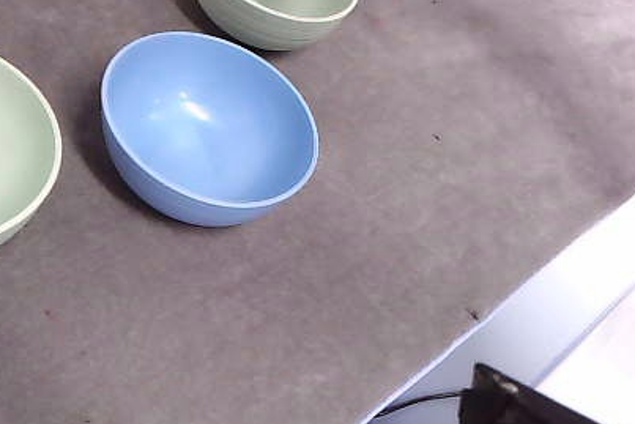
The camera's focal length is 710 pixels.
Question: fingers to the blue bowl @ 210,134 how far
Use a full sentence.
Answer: From the fingertips, the distance to the blue bowl @ 210,134 comes to 14.4 inches.

